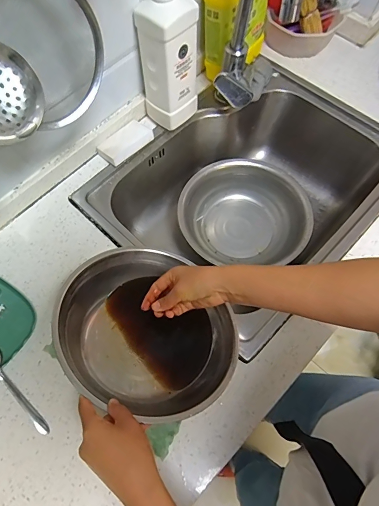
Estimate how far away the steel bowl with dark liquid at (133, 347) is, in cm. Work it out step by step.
Edge pixels: (52, 335), (238, 335)
Physical size ≈ 26.9 cm
Size in pixels = 238 − 52 = 186 px
Focal length ≈ 350 px
Depth = focal length × physical size / size in pixels = 350 × 26.9 / 186 = 50.6 cm
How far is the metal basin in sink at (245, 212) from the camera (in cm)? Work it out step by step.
Edge pixels: (176, 215), (313, 215)
Physical size ≈ 31.3 cm
Size in pixels = 313 − 176 = 137 px
Depth = focal length × physical size / size in pixels = 350 × 31.3 / 137 = 80.0 cm
